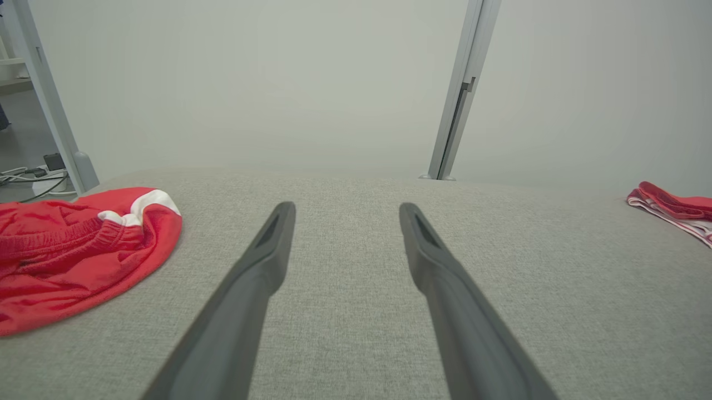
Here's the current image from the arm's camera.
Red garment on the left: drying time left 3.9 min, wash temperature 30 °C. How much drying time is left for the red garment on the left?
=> 3.9 min
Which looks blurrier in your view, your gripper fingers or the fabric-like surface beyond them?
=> The gripper fingers
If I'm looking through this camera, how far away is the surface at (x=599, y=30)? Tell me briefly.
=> From the lens, the surface at (x=599, y=30) is about 23.3 inches away.
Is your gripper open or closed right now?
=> Open
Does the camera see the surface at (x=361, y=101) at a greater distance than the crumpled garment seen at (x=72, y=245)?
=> yes
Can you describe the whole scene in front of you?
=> My two grey gripper fingers reach out over a greyish, fabric-like surface with pale panels and a metal post behind it. A crumpled red garment with a white patch lies on the left, and a folded red and white cloth sits at the right edge. Some cables are visible in the background at the far left.
